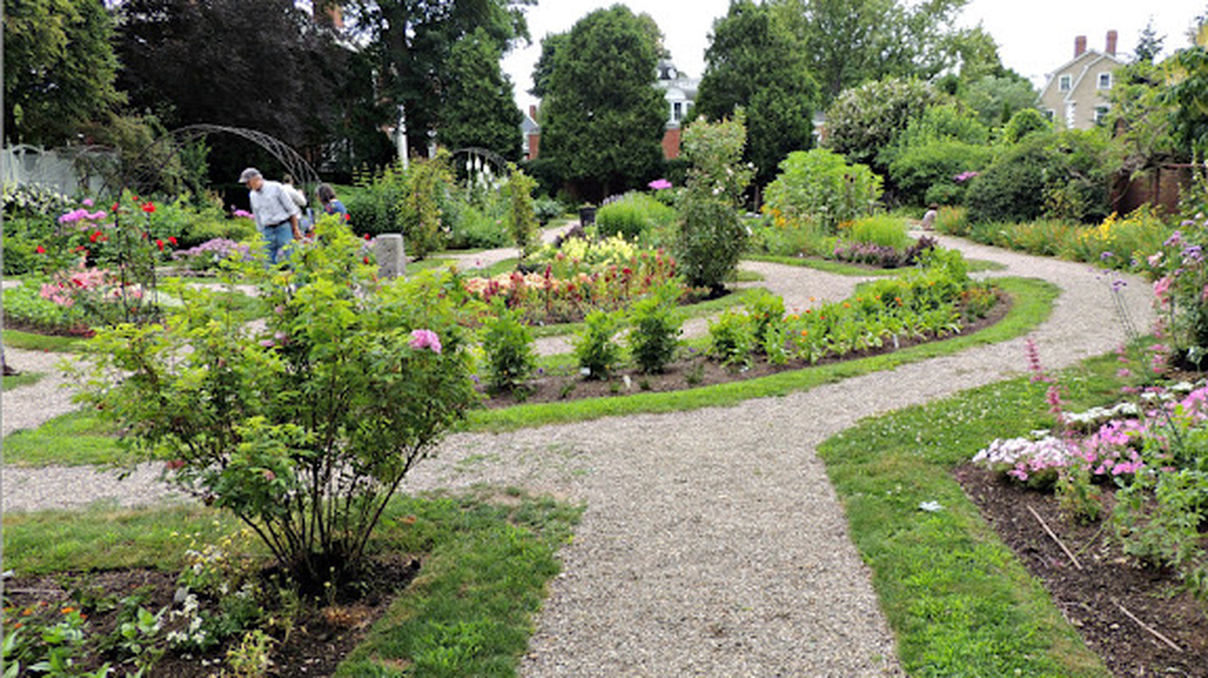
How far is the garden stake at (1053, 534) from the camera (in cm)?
375.8
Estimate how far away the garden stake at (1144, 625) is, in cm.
297.7
